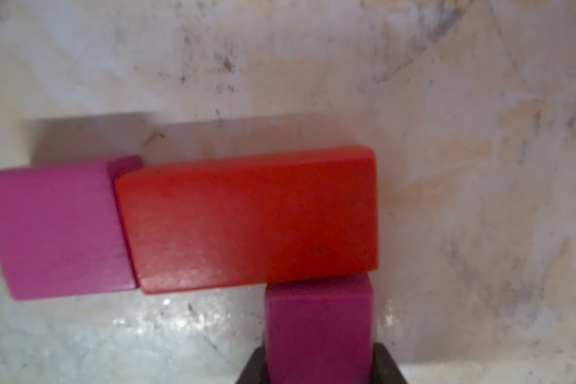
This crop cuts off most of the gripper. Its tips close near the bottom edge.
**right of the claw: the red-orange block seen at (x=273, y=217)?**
No.

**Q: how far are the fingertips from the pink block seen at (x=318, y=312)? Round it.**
3 cm, roughly.

